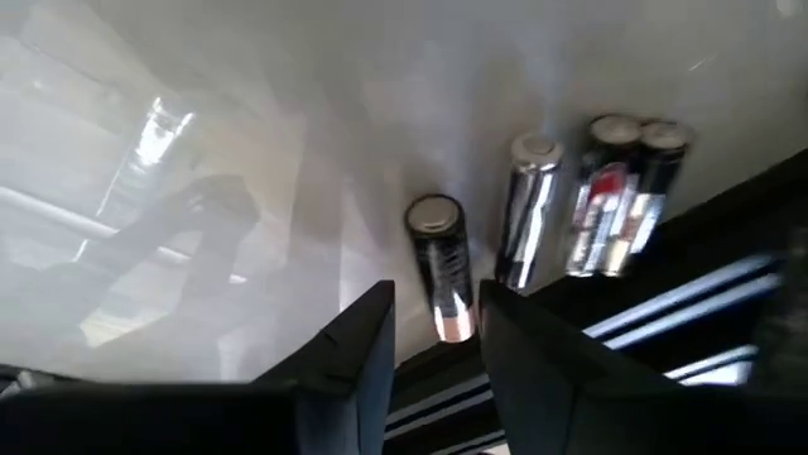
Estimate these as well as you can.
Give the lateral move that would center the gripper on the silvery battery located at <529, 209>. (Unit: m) I'd say 0.019m right.
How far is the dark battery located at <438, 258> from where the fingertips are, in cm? Distance is 1.2cm.
